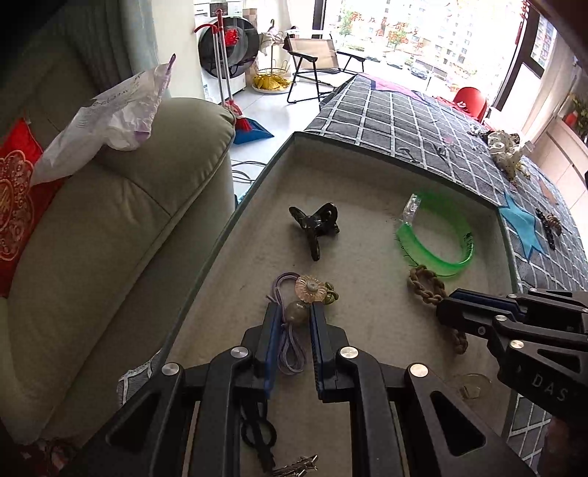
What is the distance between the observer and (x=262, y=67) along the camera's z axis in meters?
1.473

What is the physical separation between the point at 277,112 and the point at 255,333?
1.584m

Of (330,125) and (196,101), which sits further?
(196,101)

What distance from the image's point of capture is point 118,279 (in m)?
0.288

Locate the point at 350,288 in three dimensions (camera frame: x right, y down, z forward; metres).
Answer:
(0.034, 0.024, 0.140)

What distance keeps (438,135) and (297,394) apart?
390 millimetres

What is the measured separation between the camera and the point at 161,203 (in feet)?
1.046

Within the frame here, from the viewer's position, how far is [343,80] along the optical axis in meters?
1.171

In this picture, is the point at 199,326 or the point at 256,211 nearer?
the point at 199,326

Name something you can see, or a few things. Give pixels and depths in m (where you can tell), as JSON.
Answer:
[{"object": "beige felt-lined tray", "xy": [368, 176], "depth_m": 0.176}, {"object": "bracelet", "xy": [428, 286]}, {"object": "sofa", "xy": [110, 220], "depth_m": 0.269}, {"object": "green bangle", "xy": [437, 242]}]

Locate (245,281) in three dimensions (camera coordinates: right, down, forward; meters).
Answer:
(-0.032, 0.019, 0.138)

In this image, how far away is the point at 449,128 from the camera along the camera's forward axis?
0.305 m

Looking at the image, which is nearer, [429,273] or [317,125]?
[429,273]

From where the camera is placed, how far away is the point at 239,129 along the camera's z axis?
3.456 ft

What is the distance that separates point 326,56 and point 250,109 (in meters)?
0.681

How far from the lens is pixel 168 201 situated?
327 millimetres

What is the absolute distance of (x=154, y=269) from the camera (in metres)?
0.372

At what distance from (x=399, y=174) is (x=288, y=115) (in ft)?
4.690
